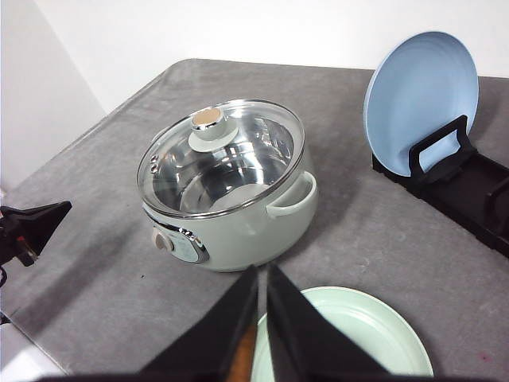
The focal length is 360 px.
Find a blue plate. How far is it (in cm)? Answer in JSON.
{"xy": [423, 87], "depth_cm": 52.2}
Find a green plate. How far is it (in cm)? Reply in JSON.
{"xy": [370, 322], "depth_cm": 41.5}
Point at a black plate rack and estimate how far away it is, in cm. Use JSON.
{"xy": [465, 186], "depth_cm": 51.4}
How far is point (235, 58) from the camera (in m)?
1.003
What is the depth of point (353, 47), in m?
0.799
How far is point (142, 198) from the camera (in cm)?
47.3
